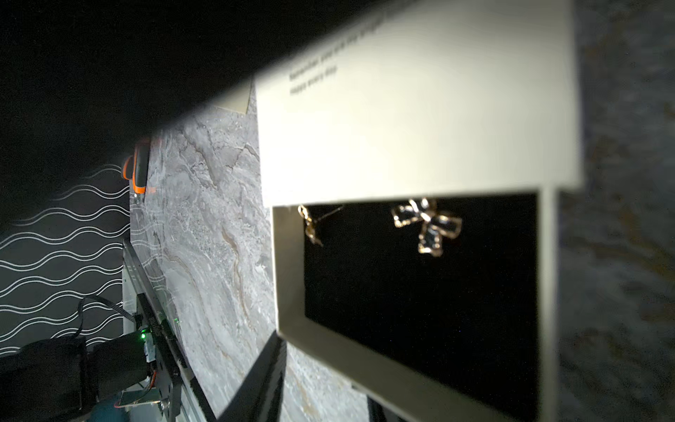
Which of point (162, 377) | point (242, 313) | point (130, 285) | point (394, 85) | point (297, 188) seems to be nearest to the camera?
point (394, 85)

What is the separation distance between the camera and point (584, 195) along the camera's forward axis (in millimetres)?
56

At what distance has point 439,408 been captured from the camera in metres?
0.072

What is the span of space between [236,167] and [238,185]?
1.2 centimetres

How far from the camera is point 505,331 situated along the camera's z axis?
6.8 cm

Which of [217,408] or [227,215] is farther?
[217,408]

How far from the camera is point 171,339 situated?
0.313 m

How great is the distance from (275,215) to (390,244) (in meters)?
0.047

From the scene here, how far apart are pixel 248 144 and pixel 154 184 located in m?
0.254

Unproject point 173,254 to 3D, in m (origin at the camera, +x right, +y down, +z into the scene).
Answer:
(-0.185, 0.054, 0.284)

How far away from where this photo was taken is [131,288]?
470 mm

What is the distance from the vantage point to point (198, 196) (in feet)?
0.729

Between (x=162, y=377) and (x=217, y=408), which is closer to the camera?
(x=217, y=408)

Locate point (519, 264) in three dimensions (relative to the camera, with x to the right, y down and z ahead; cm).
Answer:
(5.3, 1.5, 6.5)

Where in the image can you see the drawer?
(289, 278)

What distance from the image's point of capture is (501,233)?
0.221 ft

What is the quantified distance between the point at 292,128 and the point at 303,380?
12.6 cm

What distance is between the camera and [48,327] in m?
0.479

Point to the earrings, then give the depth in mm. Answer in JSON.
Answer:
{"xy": [426, 224], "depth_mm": 80}
